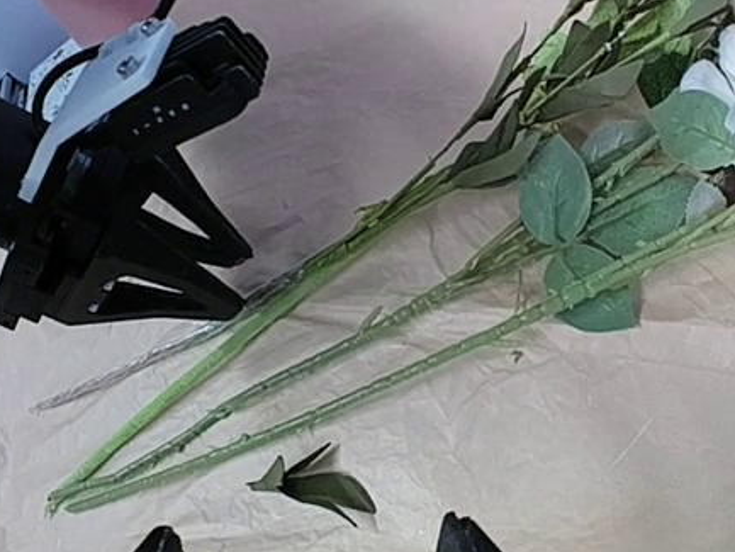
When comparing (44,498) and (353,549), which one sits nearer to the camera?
(353,549)

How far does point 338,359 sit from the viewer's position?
257mm

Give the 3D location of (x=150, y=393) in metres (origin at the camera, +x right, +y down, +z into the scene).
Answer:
(-0.114, 0.063, 0.287)

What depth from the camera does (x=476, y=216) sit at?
0.268 metres

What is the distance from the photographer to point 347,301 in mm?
270

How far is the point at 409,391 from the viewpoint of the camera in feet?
0.776

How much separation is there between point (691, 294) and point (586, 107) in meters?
0.088

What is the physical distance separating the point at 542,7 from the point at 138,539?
1.215 ft

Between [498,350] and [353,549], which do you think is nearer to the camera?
[353,549]

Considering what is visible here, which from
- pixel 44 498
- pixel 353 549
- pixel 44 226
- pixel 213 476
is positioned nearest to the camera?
pixel 44 226

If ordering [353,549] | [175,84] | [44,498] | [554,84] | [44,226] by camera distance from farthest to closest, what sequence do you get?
[44,498] > [554,84] > [353,549] > [44,226] > [175,84]

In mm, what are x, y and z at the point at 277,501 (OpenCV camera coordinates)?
(-37, 96, 232)

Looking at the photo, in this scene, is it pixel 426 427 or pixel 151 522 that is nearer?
pixel 426 427

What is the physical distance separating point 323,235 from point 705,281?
0.601ft

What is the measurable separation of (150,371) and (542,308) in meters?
0.204

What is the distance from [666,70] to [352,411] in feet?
0.691

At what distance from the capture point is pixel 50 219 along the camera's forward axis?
0.182 m

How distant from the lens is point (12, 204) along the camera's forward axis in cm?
18.6

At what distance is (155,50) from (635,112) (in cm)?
21.3

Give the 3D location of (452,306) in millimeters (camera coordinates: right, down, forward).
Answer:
(37, 13, 247)

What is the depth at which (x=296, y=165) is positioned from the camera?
32.2 centimetres

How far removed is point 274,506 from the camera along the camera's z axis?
0.231 meters

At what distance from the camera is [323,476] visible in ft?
0.751
